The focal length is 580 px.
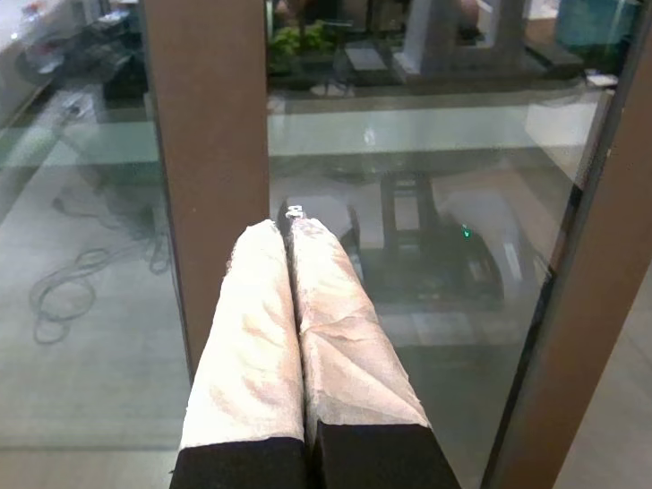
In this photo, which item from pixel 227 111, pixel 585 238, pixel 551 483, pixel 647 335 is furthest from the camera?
pixel 647 335

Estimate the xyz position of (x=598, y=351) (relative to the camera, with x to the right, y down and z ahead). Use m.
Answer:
(0.301, 0.121, 0.703)

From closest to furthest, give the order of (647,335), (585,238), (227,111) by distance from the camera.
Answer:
1. (227,111)
2. (585,238)
3. (647,335)

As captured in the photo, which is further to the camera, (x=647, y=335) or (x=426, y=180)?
(x=647, y=335)

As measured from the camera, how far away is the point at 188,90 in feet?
1.400

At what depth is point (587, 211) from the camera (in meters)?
0.594

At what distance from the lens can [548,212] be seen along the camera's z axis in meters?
0.602

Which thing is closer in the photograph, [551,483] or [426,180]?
[426,180]

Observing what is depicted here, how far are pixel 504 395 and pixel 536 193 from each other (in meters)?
0.314

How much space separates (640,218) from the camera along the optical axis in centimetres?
60.5

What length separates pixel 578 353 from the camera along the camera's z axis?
27.81 inches

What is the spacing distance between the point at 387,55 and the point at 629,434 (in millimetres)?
1181

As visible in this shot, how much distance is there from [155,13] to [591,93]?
36.3 centimetres

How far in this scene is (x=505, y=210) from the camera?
23.49 inches

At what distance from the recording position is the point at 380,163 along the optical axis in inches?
21.39

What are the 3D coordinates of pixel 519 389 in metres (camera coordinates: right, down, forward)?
(0.234, 0.179, 0.756)

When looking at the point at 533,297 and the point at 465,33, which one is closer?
the point at 465,33

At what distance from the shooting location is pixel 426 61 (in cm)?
49.3

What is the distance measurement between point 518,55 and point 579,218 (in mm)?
183

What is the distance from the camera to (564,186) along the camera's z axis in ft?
1.919

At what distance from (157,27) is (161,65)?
27mm

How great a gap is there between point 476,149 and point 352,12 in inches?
6.80

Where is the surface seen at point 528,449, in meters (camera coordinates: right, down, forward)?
(0.265, 0.273, 0.812)
